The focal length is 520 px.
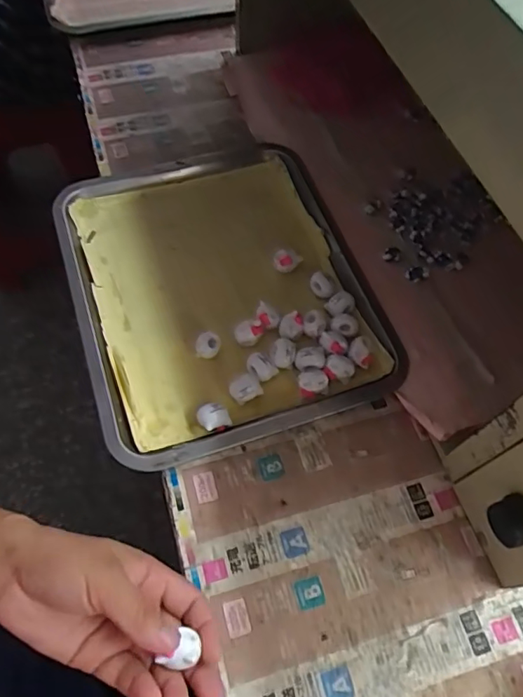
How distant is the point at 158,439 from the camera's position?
0.426 meters

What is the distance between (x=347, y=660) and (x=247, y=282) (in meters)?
0.329

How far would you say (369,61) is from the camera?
24.25 inches

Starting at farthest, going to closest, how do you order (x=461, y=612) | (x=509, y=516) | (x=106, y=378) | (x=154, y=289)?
(x=154, y=289), (x=106, y=378), (x=461, y=612), (x=509, y=516)

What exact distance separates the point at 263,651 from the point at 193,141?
1.753ft

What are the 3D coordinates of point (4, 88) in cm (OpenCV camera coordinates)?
(-44.5, -45.1, 90.5)

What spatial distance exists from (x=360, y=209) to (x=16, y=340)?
1.061 metres

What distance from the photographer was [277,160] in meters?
0.580

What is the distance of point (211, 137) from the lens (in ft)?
2.044

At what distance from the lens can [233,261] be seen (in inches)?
20.51

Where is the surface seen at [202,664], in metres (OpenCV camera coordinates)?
(-0.036, 0.193, 0.319)

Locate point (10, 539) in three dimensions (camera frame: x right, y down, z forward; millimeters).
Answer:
(-154, 117, 321)

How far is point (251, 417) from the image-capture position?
1.448 feet

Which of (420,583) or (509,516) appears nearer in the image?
(509,516)

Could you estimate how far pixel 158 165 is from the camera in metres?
0.566

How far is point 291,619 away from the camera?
37.2 cm

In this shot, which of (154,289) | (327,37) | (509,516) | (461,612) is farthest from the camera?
(327,37)

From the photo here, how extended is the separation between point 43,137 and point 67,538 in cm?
99.0

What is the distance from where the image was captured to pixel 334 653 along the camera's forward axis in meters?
0.364

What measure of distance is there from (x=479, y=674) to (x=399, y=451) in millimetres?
162

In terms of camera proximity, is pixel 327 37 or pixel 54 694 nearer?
pixel 54 694

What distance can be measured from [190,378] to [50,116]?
2.611ft
